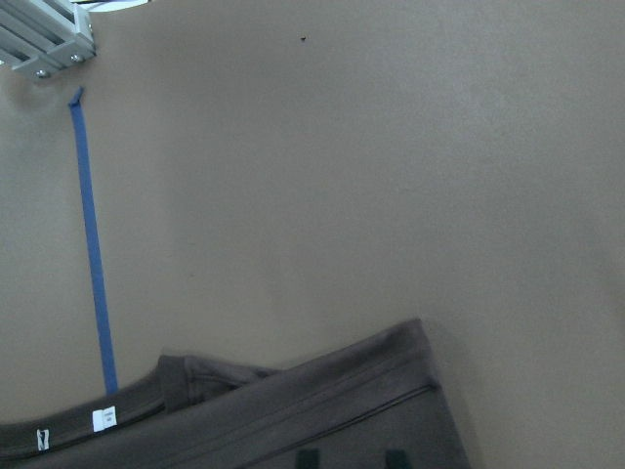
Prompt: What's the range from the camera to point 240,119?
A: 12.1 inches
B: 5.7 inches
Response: A

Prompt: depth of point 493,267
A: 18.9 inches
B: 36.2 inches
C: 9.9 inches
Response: C

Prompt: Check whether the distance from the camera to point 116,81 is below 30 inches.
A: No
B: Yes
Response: B

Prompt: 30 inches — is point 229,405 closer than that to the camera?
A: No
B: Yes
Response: B

